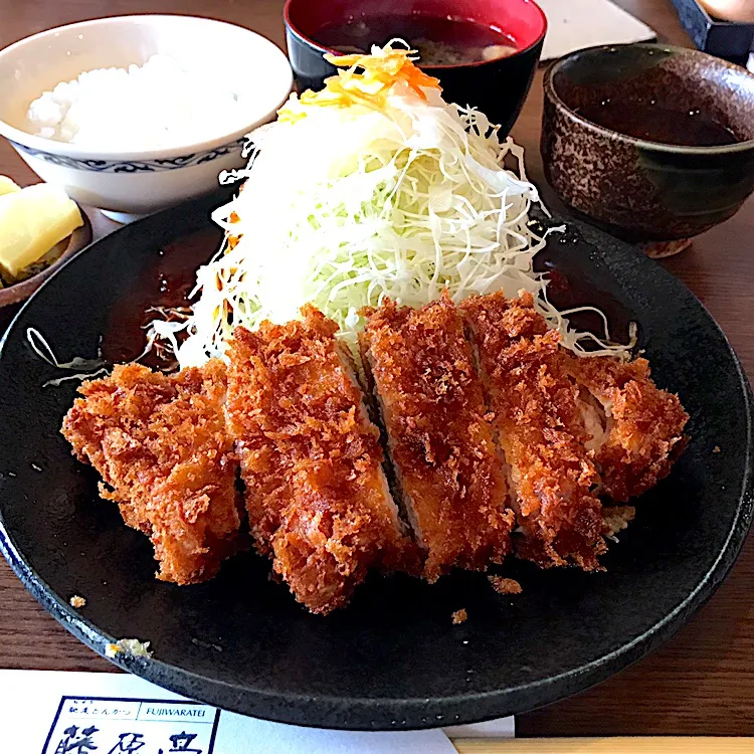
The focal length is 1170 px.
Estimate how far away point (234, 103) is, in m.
0.529
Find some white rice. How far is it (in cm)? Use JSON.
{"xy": [137, 109], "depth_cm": 51.0}
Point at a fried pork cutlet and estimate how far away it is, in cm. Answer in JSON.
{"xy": [312, 460], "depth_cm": 36.2}
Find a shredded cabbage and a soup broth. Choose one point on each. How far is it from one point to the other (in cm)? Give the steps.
Shredded cabbage: at (366, 210), depth ≈ 43.2 cm
Soup broth: at (420, 37), depth ≈ 52.4 cm
Difference in the image plane ≈ 9.4 cm
Depth difference = 52.4 - 43.2 = 9.2 cm
Total distance = sqrt(difference in the image plane^2 + depth difference^2) = sqrt(9.4^2 + 9.2^2) = 13.2 cm
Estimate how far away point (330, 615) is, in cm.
35.6
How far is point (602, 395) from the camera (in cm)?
38.3
